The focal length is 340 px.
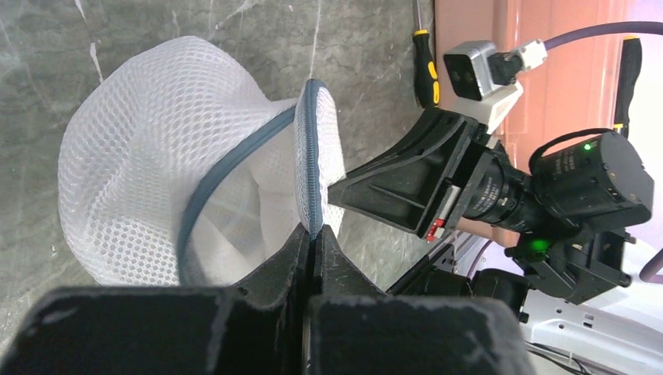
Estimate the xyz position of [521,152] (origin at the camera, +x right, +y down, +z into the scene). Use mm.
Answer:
(251, -48, 440)

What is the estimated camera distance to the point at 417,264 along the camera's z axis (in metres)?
0.524

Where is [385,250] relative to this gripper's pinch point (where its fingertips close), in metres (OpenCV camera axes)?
(0.080, 0.064, 0.304)

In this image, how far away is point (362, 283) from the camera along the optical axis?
8.2 centimetres

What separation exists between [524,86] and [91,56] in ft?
1.438

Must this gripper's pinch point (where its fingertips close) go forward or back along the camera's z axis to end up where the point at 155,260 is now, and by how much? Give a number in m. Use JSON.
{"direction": "forward", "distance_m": 0.039}

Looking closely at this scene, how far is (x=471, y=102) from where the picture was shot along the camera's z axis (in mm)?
268

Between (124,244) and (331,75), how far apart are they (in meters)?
0.242

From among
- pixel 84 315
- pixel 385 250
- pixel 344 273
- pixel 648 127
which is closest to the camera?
pixel 84 315

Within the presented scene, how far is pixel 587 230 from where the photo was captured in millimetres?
260

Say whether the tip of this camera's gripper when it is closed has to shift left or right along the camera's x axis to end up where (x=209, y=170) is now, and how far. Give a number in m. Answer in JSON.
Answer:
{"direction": "left", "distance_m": 0.058}

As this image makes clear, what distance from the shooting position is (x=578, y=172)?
0.787ft

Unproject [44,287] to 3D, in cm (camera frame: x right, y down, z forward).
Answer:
(-16.1, 5.5, 18.8)

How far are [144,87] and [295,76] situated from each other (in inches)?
6.14

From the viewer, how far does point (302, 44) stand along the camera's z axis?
1.013 feet

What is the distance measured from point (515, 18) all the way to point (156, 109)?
0.418 metres

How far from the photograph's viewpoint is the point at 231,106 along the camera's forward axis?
0.589 ft

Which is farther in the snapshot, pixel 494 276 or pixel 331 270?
pixel 494 276

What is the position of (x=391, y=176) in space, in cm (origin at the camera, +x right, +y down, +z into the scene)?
(4.7, -1.1, 26.4)

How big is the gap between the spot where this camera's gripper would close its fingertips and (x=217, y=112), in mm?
83

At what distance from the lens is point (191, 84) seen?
0.580ft

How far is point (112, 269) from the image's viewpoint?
185 mm

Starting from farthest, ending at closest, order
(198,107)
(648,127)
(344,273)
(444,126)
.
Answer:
(648,127) > (444,126) > (198,107) > (344,273)

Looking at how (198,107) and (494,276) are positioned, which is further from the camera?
(494,276)

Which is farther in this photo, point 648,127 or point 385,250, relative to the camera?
point 648,127

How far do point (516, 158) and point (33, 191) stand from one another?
0.488m

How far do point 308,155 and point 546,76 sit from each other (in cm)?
40.2
